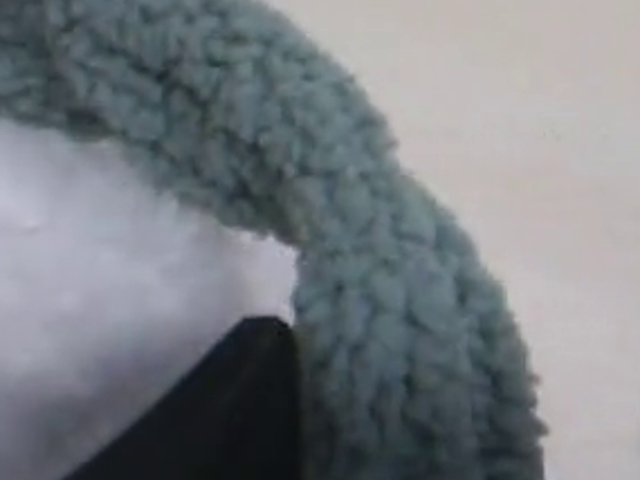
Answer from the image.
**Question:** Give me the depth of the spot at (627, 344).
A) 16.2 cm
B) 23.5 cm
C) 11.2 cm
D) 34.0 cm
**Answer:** D

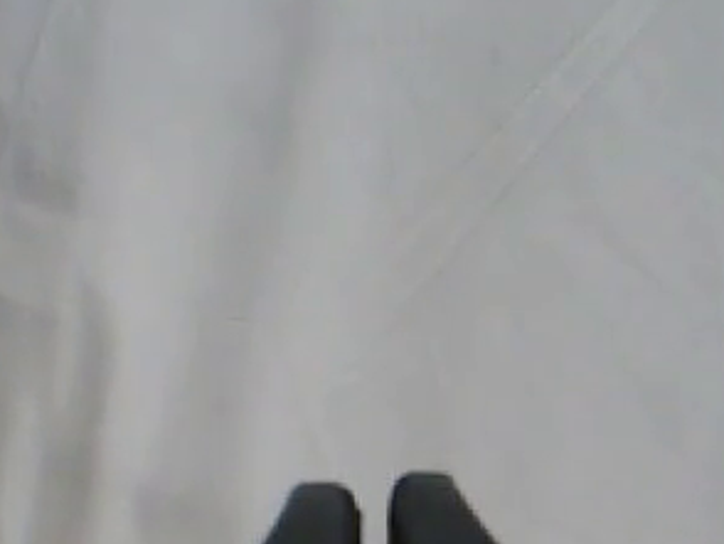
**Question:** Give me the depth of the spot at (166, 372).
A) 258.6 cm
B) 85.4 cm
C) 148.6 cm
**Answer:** B

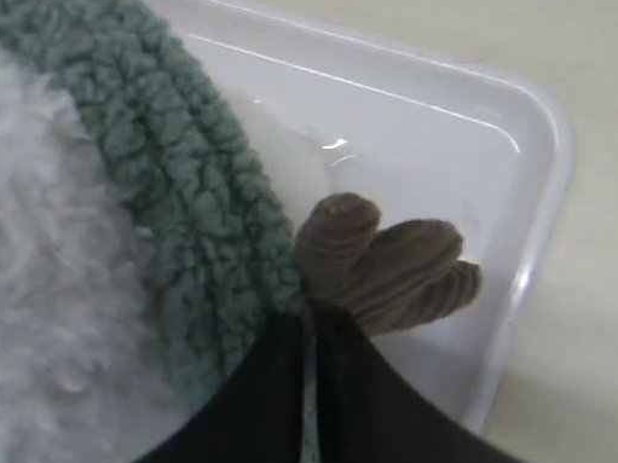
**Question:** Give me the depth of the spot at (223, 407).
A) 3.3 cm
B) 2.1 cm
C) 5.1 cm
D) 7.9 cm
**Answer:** D

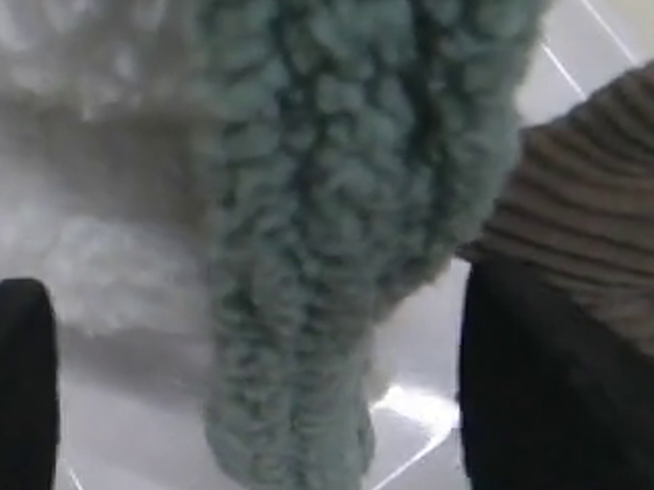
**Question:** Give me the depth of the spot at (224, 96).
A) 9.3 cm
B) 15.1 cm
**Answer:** A

